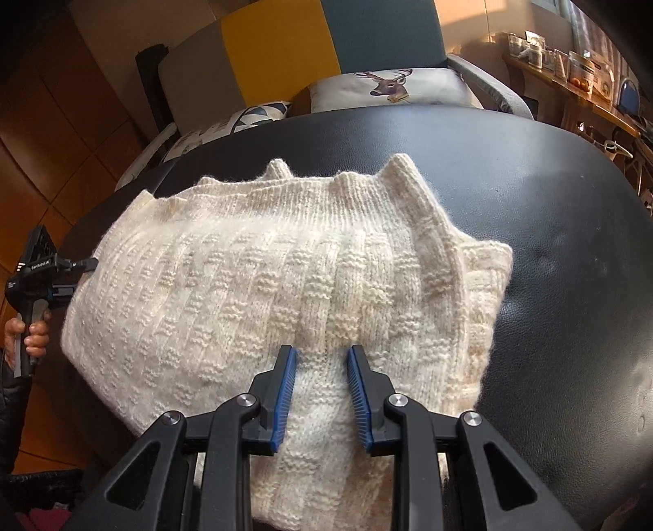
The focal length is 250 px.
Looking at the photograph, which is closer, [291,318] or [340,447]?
[340,447]

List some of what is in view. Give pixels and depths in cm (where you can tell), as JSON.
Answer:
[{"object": "black leather seat", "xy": [571, 245]}, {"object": "cream sweater", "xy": [294, 286], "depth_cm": 14.2}]

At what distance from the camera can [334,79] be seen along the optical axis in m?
0.626

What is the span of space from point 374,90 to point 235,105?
546 mm

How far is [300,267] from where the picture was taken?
14.7 centimetres

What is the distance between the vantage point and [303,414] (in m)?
0.108

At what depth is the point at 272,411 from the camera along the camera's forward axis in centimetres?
7.5

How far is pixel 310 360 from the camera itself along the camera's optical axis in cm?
12.2

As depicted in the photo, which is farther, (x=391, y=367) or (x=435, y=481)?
(x=391, y=367)

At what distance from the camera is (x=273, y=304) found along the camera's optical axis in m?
0.141

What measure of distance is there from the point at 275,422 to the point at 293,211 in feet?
0.501

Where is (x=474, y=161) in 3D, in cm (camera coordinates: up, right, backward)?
(15.7, 19.5, -24.6)

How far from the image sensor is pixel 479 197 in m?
0.218

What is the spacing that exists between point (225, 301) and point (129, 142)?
167.1 centimetres

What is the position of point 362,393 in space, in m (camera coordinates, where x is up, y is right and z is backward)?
(-0.040, 0.016, -0.088)

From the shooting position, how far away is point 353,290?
0.133 metres

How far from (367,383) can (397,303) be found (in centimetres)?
5.0

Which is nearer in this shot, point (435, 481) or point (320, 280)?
point (435, 481)
